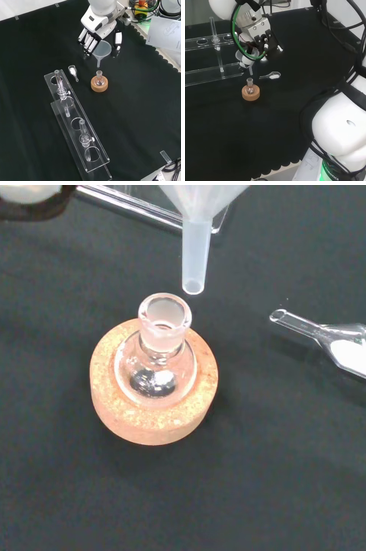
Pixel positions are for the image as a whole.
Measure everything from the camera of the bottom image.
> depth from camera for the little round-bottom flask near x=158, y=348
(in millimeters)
246 millimeters, roughly.
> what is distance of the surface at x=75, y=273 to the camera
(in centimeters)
Depth: 34.9 centimeters.
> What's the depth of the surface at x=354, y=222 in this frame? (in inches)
The depth is 16.7 inches.
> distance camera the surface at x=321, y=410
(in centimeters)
Somewhere near 32.7 centimeters.
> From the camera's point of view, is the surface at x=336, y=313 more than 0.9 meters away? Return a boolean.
False
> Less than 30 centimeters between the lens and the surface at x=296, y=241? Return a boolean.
False
